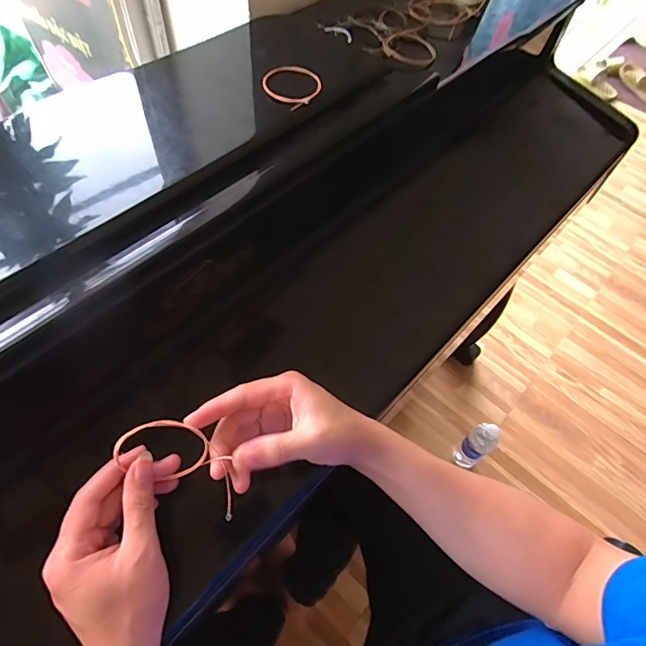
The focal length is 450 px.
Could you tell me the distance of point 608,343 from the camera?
1.385m

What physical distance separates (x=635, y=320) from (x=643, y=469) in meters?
0.480

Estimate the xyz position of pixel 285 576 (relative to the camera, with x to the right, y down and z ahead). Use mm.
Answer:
(-79, 535, 948)

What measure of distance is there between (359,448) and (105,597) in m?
0.198

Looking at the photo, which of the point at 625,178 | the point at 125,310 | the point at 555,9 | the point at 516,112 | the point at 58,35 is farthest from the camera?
the point at 625,178

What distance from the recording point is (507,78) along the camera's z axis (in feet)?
2.442

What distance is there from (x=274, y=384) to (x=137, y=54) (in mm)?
618

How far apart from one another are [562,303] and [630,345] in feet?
0.759

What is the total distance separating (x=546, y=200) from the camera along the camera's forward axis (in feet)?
2.635

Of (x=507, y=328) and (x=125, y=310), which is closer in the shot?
(x=125, y=310)

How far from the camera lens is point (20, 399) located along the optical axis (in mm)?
467

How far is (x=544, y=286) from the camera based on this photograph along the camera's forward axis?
1482 mm

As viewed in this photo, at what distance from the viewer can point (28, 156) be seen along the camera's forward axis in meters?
0.585

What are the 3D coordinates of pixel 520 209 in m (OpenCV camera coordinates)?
(0.365, -0.211, 0.832)

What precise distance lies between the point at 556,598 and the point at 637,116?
226.0cm

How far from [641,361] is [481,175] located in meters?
0.937

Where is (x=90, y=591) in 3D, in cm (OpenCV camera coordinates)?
(-14.6, 16.8, 28.2)

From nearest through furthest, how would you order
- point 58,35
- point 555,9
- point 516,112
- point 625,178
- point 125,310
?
point 125,310
point 555,9
point 516,112
point 58,35
point 625,178

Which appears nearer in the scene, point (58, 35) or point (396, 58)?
point (396, 58)

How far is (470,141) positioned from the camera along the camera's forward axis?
2.686ft

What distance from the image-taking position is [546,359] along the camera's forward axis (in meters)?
1.351

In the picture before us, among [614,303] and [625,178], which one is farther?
[625,178]

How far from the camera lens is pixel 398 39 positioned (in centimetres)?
54.2
